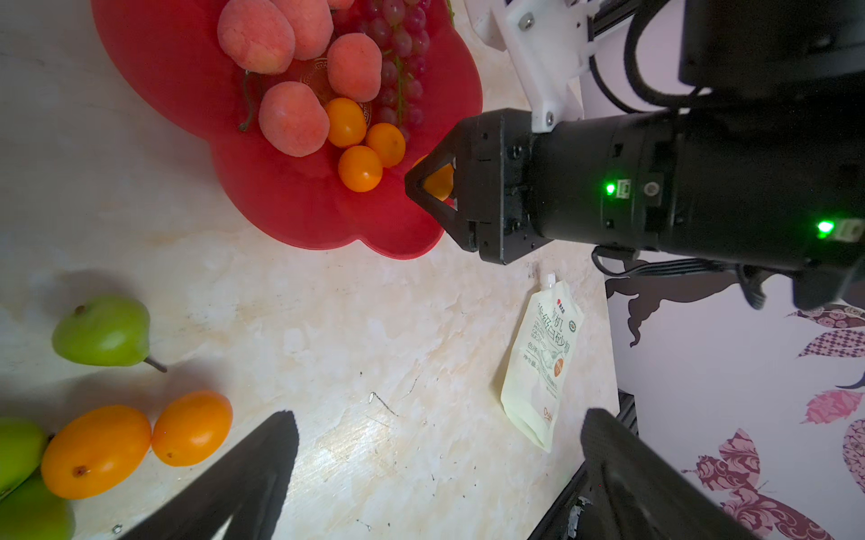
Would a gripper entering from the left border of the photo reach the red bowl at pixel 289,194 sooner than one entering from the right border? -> Yes.
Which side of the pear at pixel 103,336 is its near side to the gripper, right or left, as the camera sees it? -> Right.
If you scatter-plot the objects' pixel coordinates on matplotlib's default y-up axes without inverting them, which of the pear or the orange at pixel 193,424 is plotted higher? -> The orange.
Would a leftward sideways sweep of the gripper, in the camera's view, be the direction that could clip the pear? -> Yes.
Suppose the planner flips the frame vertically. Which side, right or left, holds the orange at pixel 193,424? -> Left.
